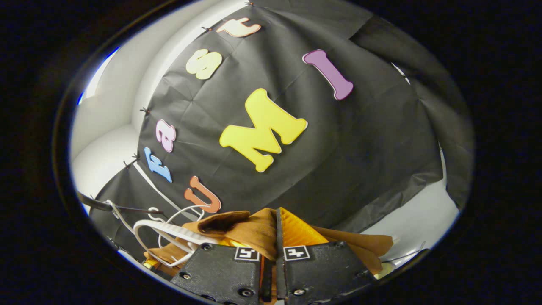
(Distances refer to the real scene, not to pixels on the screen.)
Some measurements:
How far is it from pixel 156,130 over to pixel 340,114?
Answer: 1.165m
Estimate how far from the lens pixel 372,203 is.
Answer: 0.784m
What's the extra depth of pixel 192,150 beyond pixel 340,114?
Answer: 0.127m
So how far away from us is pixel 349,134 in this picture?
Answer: 0.602m
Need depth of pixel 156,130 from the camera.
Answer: 0.695m
